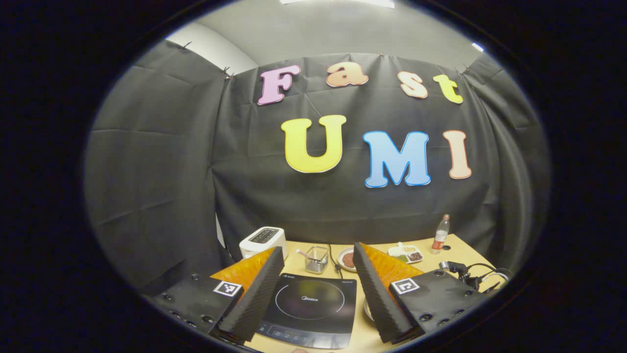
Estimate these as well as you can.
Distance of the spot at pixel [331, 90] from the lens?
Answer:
Estimated at 848mm.
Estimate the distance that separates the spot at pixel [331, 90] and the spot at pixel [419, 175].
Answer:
About 786mm, straight-line.
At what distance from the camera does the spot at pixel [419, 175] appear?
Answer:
Around 717mm.
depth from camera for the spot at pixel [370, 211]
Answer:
Maybe 792mm.
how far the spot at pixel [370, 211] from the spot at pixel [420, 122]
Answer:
Around 672mm, point to point.
